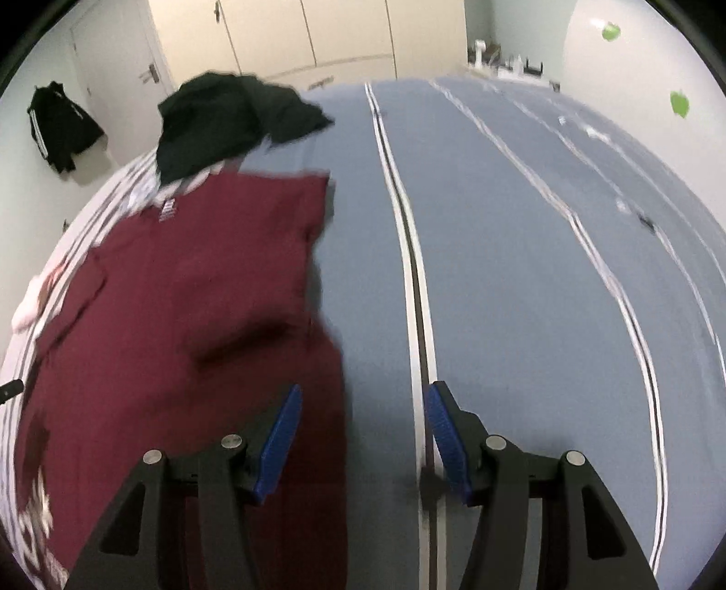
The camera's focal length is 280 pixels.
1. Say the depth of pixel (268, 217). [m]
0.270
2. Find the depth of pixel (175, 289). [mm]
223
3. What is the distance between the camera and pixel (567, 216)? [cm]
23.1
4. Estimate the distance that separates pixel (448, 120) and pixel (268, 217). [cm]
35.9
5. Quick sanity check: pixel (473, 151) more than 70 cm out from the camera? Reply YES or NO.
NO
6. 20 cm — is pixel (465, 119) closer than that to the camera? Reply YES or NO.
NO
